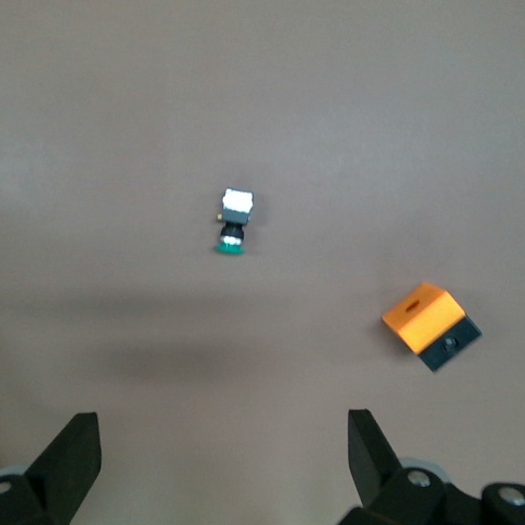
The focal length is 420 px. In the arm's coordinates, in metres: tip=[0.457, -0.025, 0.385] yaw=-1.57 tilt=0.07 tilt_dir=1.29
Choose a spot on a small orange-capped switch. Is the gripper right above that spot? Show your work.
Small orange-capped switch: pixel (428, 319)
Spot straight below the gripper: (260, 281)
Gap right in the image ≈ 0.190 m
Gap up in the image ≈ -0.034 m
Image right, in the arm's axes = (cos(yaw), sin(yaw)) = (cos(-1.57), sin(-1.57)) = (0.001, -1.000)
Image up, in the arm's axes = (-sin(yaw), cos(yaw)) = (1.000, 0.001)
Move = gap right · image right + gap up · image up = 0.190 · (0.001, -1.000) + (-0.034) · (1.000, 0.001) = (-0.034, -0.190) m
Goal = tip + move = (0.457, -0.025) + (-0.034, -0.190) = (0.423, -0.215) m
Distance to move = √((-0.034)² + (-0.190)²) = 0.193 m
Lined up (within 0.02 m)? 0.193 ≥ 0.02, so no
